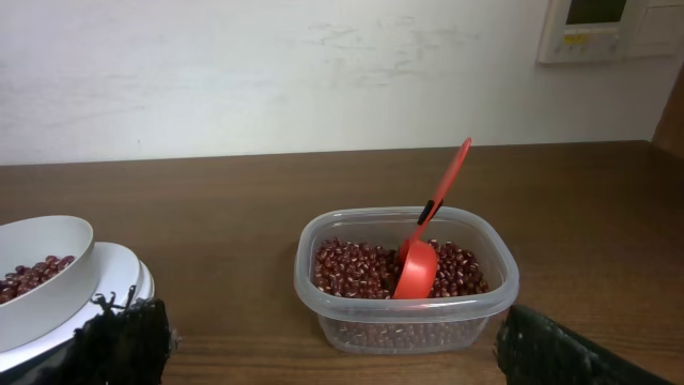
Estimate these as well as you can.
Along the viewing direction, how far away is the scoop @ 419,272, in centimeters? 26.3 cm from the camera.
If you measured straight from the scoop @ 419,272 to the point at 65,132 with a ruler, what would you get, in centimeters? 66.2 cm
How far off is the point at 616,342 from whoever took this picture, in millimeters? That's 270 mm.
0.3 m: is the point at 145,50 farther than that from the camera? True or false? true
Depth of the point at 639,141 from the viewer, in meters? The depth is 0.615 m.
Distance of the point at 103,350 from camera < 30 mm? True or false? false
